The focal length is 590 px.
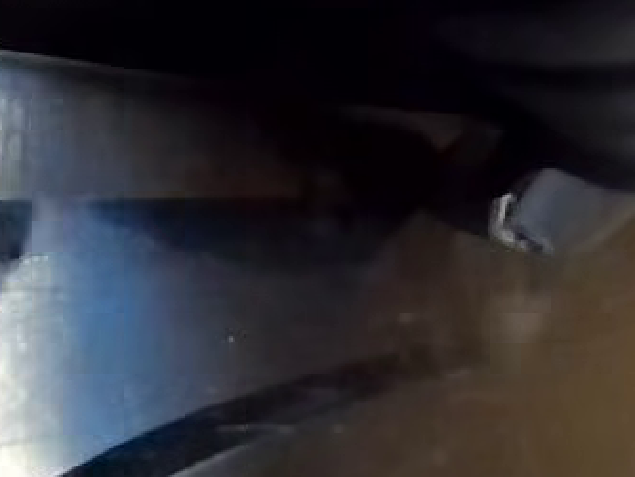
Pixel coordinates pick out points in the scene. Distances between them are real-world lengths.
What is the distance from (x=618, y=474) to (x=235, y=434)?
3.85 inches

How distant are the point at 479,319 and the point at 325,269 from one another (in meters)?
0.041

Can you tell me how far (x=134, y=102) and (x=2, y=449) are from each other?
0.063m

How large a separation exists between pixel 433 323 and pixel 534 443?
3.5 centimetres

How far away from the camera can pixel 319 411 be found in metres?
0.108

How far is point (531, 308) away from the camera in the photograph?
149 mm

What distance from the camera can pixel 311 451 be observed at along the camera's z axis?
0.344 ft

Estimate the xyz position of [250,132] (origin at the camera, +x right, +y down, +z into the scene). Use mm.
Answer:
(-14, -21, 120)

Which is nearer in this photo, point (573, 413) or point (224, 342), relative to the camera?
point (224, 342)

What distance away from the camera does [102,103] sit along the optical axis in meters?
0.104

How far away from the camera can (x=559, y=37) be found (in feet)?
0.245

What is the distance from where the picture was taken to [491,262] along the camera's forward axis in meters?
0.147

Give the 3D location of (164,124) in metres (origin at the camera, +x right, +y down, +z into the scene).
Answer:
(-0.029, -0.021, 0.110)

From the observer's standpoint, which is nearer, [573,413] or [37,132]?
[37,132]

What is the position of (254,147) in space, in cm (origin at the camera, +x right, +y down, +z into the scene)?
(-1.3, -1.8, 12.0)

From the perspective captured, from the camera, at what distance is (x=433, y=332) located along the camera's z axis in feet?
0.426

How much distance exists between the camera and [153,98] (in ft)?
0.362

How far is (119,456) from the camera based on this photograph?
0.289 feet

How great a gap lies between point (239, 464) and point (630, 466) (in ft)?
0.336

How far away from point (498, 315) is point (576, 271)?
1.39 inches
